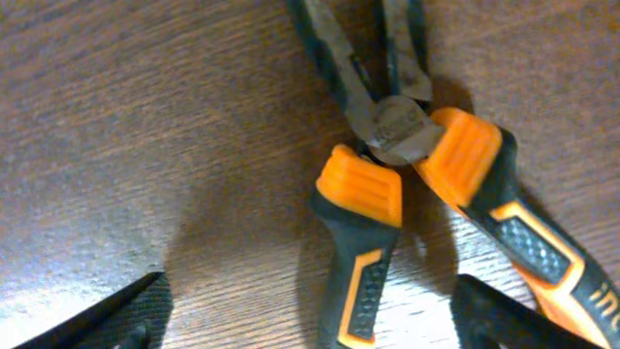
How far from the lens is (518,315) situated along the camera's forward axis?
6.7cm

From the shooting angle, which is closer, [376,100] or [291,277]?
[376,100]

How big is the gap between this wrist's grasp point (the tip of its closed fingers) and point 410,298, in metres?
0.03

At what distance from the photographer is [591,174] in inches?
3.51

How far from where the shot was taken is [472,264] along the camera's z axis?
0.319 feet

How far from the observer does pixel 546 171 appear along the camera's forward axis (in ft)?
0.29

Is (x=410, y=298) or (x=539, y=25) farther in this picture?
(x=410, y=298)

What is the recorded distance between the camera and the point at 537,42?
8.0 cm

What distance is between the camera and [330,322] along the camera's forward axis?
0.269 ft

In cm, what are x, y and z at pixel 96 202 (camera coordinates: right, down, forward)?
(-6.2, 0.8, 9.1)

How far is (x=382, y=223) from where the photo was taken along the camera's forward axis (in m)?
0.07

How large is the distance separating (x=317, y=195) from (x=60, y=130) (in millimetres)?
73

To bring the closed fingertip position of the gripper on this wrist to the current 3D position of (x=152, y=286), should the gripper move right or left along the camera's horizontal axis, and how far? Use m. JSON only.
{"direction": "left", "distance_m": 0.042}

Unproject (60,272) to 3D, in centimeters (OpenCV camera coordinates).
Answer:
(-7.8, 3.1, 9.8)

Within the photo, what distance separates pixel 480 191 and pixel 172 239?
0.08 meters

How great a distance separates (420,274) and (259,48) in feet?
0.27

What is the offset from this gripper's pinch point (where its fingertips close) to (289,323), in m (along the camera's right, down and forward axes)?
(-0.006, 0.014, 0.008)

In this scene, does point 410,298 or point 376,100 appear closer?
point 376,100

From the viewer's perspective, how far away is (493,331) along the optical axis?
74mm

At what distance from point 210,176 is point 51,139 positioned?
4.5 cm

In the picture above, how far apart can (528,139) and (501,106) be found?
0.042ft

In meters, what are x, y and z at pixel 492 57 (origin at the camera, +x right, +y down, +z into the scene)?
(0.048, -0.030, 0.081)

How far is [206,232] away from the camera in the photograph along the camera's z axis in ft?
0.31

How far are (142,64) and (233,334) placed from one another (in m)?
0.09
